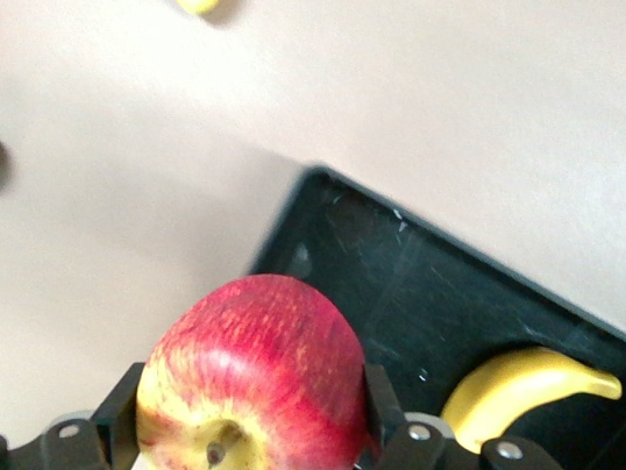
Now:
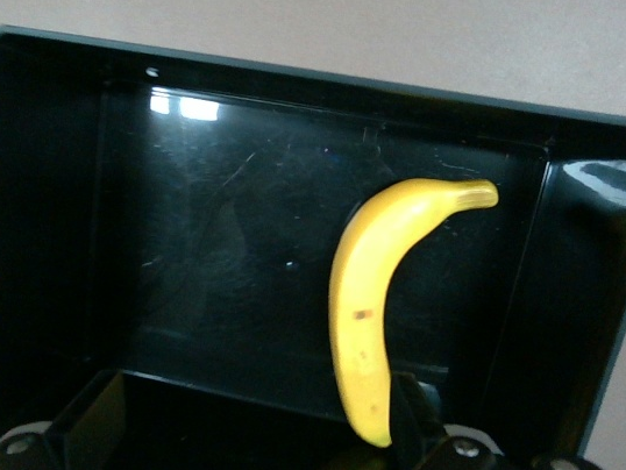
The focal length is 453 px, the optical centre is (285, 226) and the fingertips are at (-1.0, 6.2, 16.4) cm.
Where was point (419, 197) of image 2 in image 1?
[559, 372]
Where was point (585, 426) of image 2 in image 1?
out of view
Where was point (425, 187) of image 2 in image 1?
[564, 365]
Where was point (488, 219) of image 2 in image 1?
[600, 402]
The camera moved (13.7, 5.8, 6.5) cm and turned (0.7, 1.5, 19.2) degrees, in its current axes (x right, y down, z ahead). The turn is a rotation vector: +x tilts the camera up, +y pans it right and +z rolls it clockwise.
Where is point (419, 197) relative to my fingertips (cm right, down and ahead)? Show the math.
Same point in image 1: (559, 372)
Lens distortion: small
With the camera's turn undone = (559, 372) rotated by (-0.7, -1.5, -19.2) degrees = (577, 280)
Disparity in x = 577 - 419 = 158 px
Pixels from centre = 577 - 285 = 292 px
Depth = (focal length * move right - pixels from centre * move ahead) / disparity = (453 * 13.7 - 292 * 6.5) / 158 = (6206.1 - 1898) / 158 = 4308.1 / 158 = 27.3 cm
Right of the camera = (x - centre x) * depth / focal length = (419 - 285) * 27.3 / 453 = 8.1 cm
Down from the camera = (y - centre y) * depth / focal length = (197 - 226) * 27.3 / 453 = -1.7 cm
Offset = (right, down, depth) - fingertips = (8.1, -1.7, 27.3) - (-1.0, 6.2, 16.4) = (9.1, -7.9, 10.9) cm
Between the fingers? no
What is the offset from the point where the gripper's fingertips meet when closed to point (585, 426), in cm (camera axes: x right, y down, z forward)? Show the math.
Same point in image 1: out of view, so can't triangulate
Estimated depth ~ 21.9 cm
Right of the camera ~ 14.7 cm
Down from the camera ~ 9.8 cm
Offset = (right, down, depth) - fingertips = (14.7, 9.8, 21.9) - (-1.0, 6.2, 16.4) = (15.7, 3.6, 5.5) cm
Between the fingers? no
